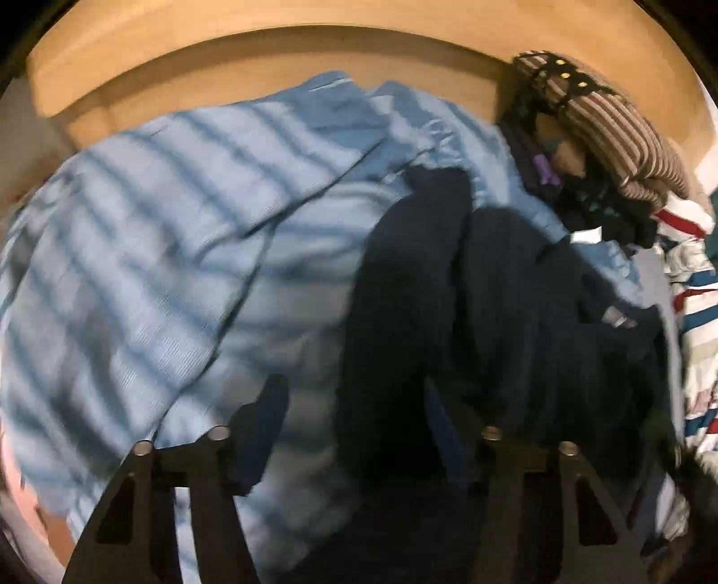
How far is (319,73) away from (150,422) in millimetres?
323

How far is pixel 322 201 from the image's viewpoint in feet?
0.608

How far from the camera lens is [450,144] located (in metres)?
0.222

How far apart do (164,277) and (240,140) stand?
114 mm

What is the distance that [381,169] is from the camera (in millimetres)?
200

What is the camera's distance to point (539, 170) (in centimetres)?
22.0

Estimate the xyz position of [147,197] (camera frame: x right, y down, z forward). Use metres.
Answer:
(-0.149, -0.079, 0.147)

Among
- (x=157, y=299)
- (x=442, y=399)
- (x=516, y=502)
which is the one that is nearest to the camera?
(x=516, y=502)

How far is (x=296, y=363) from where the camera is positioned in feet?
0.536

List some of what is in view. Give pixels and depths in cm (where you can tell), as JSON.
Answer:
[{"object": "blue striped shirt", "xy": [148, 251], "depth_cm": 14.5}, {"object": "wooden tabletop", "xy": [278, 49]}]

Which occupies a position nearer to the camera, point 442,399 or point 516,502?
point 516,502

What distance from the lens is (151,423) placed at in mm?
125

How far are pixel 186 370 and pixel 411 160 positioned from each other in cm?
23.6

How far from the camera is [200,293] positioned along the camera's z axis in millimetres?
156

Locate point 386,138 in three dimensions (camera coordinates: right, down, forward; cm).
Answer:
(2.8, -14.7, 21.0)

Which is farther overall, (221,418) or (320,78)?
(320,78)

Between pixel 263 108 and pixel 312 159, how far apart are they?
0.074 m

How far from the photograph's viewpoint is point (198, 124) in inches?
6.42
